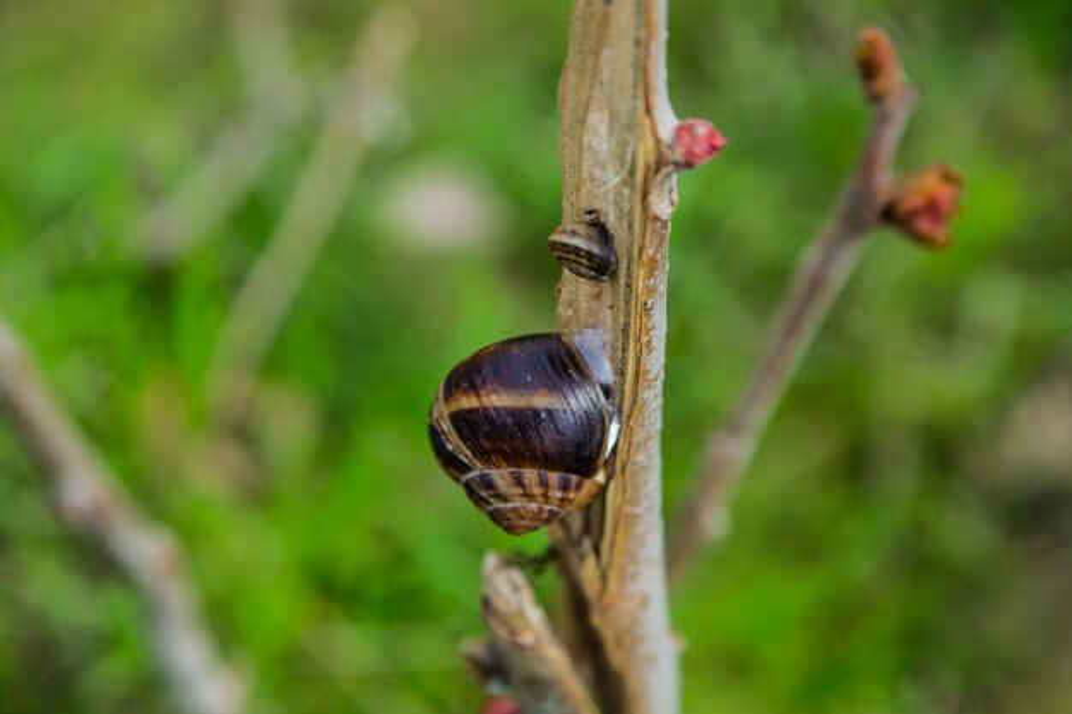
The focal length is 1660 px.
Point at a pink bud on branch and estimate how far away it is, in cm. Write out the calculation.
Position in the image: (927, 204)
Opposite edges: (908, 235), (949, 166)
Apparent size = √((949 − 908)² + (235 − 166)²) = 80 px
Physical size ≈ 1.4 cm
Depth = focal length × physical size ÷ apparent size = 1660 × 1.4 ÷ 80 = 29.1 cm
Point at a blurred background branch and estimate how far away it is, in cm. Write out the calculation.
Position in the image: (804, 300)
Opposite edges: (675, 577), (896, 53)
Apparent size = √((896 − 675)² + (577 − 53)²) = 569 px
Physical size ≈ 10.5 cm
Depth = focal length × physical size ÷ apparent size = 1660 × 10.5 ÷ 569 = 30.6 cm
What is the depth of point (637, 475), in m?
0.24
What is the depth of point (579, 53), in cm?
22.5
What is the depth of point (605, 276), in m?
0.23
